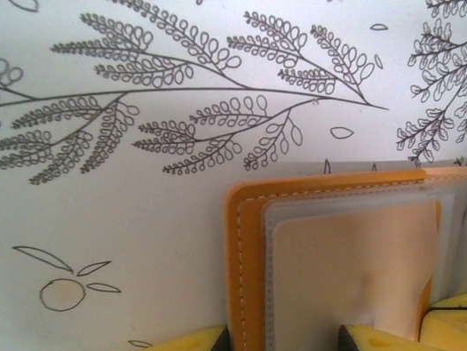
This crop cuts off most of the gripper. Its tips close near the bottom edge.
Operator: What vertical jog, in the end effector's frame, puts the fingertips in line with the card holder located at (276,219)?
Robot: up by 3.4 centimetres
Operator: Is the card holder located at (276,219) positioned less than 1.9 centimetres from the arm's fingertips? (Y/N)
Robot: N
